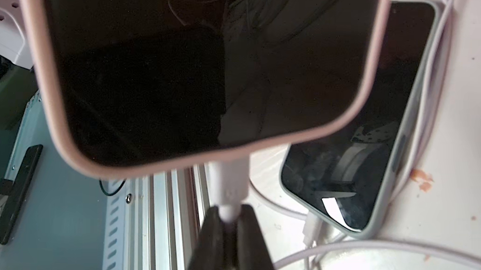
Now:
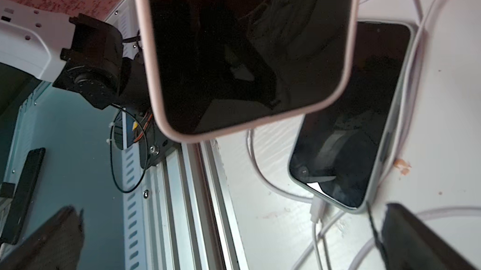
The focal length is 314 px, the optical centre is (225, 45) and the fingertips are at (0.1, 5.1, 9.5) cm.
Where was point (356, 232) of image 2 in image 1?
[360, 262]
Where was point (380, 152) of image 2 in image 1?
[392, 160]
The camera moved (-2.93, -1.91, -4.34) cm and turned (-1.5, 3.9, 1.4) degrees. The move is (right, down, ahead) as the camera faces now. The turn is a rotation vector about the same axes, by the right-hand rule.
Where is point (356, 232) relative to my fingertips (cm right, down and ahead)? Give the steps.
Match in image 1: (360, 262)
Lens distortion: small
With the camera's turn undone = (360, 262) rotated by (1.5, -3.9, -1.4) degrees = (338, 242)
Parallax in x = 338 - 356 = -18 px
Pixels from centre = 338 - 225 = 113 px
Depth = (focal length * move right - pixels from centre * move ahead) / parallax = (314 * (-2.93) - 113 * (-4.34)) / (-18) = (-920.02 - (-490.42)) / (-18) = -429.6 / (-18) = 23.9 cm
Right of the camera ≈ 10.0 cm
Down from the camera ≈ 13.3 cm
From the fingertips = (right, down, depth) - fingertips = (10.0, 13.3, 23.9) - (0.1, 5.1, 9.5) = (9.9, 8.2, 14.4) cm
Is that point where the fingertips would close? no
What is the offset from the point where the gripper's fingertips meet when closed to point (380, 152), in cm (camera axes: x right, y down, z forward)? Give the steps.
Match in image 1: (392, 160)
Lens distortion: small
With the camera's turn undone = (392, 160) rotated by (1.5, -3.9, -1.4) degrees = (367, 143)
Parallax in x = 367 - 380 = -13 px
Pixels from centre = 367 - 225 = 142 px
Depth = (focal length * move right - pixels from centre * move ahead) / parallax = (314 * (-2.93) - 142 * (-4.34)) / (-13) = (-920.02 - (-616.28)) / (-13) = -303.74 / (-13) = 23.4 cm
Right of the camera ≈ 11.5 cm
Down from the camera ≈ 7.5 cm
From the fingertips = (right, down, depth) - fingertips = (11.5, 7.5, 23.4) - (0.1, 5.1, 9.5) = (11.4, 2.4, 13.9) cm
Is that point where the fingertips would close? no
